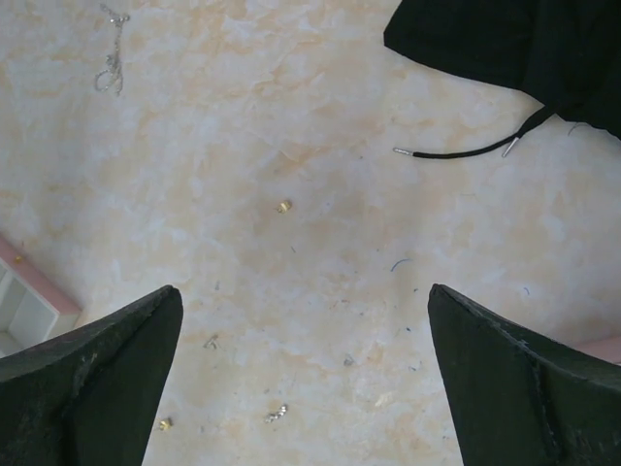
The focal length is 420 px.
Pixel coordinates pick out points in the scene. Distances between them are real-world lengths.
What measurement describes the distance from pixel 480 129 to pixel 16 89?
60.3 centimetres

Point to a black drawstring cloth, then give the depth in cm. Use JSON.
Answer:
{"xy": [602, 59], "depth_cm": 30.3}

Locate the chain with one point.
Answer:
(110, 73)

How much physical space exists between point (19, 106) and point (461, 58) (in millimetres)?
565

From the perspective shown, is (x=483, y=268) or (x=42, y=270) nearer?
(x=483, y=268)

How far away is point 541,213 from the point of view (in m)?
0.348

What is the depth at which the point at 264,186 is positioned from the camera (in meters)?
0.435

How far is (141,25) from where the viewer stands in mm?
518

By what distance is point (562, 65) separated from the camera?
32.8 centimetres

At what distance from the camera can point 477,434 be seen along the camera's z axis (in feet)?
0.346

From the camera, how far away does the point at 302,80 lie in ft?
1.433

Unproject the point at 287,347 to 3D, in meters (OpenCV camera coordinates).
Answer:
(-0.022, 0.110, 0.405)

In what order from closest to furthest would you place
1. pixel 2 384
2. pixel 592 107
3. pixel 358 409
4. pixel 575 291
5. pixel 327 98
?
pixel 2 384, pixel 592 107, pixel 575 291, pixel 358 409, pixel 327 98

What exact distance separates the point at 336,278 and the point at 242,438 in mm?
183

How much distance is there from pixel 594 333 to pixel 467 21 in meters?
0.283

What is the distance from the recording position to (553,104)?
1.099 ft

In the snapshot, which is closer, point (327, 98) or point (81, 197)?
point (327, 98)

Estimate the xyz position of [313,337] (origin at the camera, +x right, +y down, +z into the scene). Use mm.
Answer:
(3, 99, 398)

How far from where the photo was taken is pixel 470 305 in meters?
0.121
